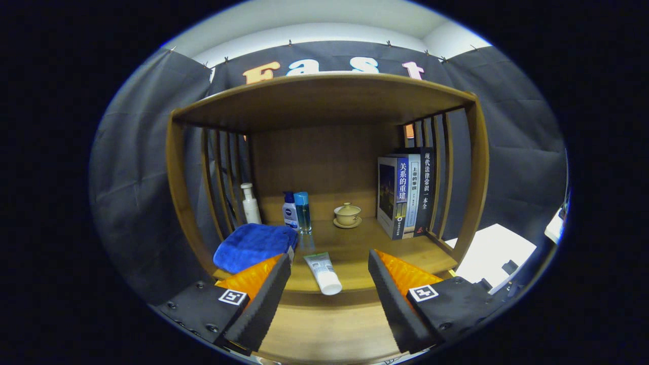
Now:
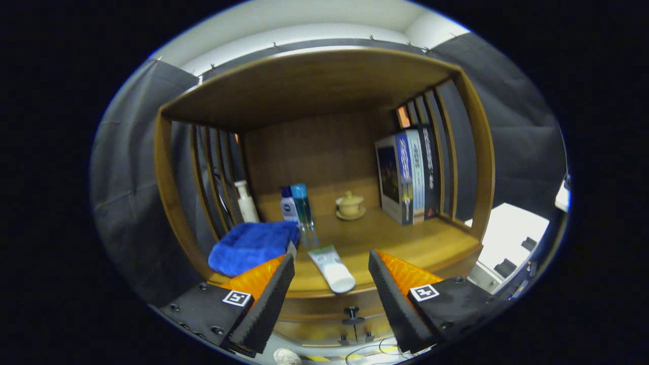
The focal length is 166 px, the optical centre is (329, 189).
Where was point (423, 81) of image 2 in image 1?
[434, 106]
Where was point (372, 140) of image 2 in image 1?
[376, 154]
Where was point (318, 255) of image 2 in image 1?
[313, 261]
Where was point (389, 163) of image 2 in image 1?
[388, 181]
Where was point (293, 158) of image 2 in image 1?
[299, 164]
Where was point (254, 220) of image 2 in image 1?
[257, 221]
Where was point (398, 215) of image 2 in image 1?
[390, 230]
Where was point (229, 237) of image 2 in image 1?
[234, 238]
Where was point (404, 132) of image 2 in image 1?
[406, 155]
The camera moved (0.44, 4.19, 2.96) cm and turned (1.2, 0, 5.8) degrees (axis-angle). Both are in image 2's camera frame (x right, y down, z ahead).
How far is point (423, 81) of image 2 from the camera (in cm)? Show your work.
Same point in image 1: (434, 106)
Lens distortion: too large to triangulate
Depth ~ 22.9 cm
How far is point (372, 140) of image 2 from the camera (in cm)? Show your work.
Same point in image 1: (376, 154)
Lens distortion: too large to triangulate
Depth ~ 50.6 cm
